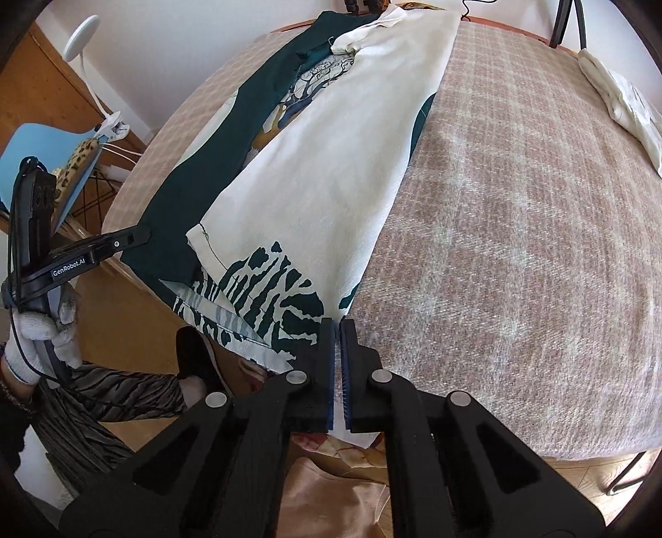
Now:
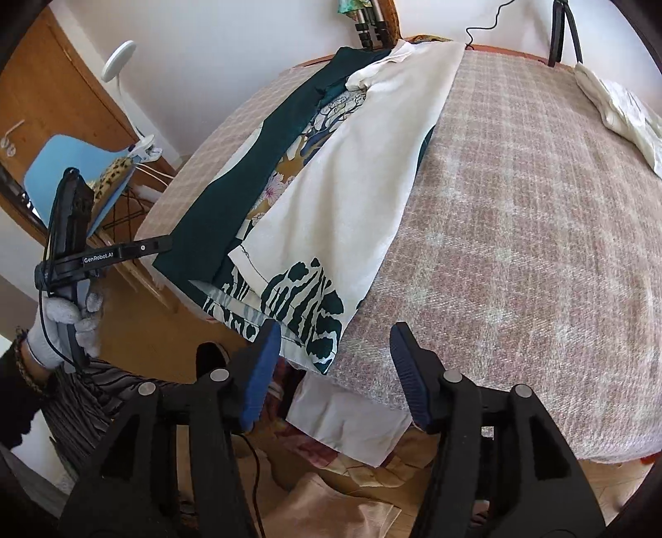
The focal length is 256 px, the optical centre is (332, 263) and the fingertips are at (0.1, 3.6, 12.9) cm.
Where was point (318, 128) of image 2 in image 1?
[299, 96]
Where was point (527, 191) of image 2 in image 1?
[541, 183]
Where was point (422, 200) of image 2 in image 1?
[427, 187]
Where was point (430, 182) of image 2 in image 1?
[435, 165]
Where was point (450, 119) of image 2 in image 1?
[452, 93]
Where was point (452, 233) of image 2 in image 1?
[463, 228]
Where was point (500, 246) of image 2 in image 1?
[514, 247]
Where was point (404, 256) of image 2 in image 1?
[408, 256]
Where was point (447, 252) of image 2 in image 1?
[458, 252]
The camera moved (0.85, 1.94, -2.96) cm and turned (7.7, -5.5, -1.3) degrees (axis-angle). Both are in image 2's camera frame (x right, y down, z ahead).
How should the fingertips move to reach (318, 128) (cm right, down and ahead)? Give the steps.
In image 1: (299, 96)
Lens distortion: too large to triangulate
Estimated depth ≈ 27.1 cm
Right of the camera ≈ -1.6 cm
Down from the camera ≈ -15.8 cm
Offset = (right, down, depth) - fingertips = (-1.6, -15.8, 27.1) - (0.1, 3.6, 12.9) = (-1.7, -19.4, 14.2) cm
Between the fingers? no
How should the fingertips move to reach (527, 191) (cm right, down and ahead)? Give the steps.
In image 1: (541, 183)
Lens distortion: too large to triangulate
Estimated depth ≈ 14.6 cm
Right of the camera ≈ 14.7 cm
Down from the camera ≈ -5.4 cm
Offset = (right, down, depth) - fingertips = (14.7, -5.4, 14.6) - (0.1, 3.6, 12.9) = (14.6, -9.0, 1.7) cm
Between the fingers? no
